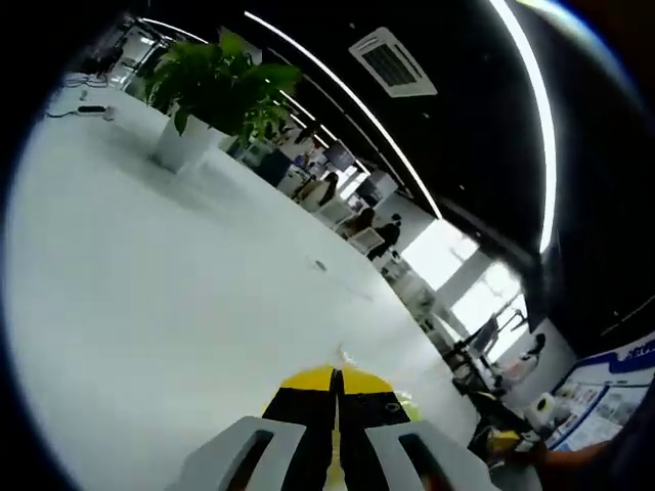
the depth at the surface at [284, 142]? approx. 231.7 cm
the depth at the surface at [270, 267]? approx. 38.2 cm
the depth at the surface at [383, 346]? approx. 49.3 cm
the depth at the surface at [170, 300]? approx. 16.7 cm
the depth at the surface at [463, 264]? approx. 471.6 cm
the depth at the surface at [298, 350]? approx. 27.0 cm
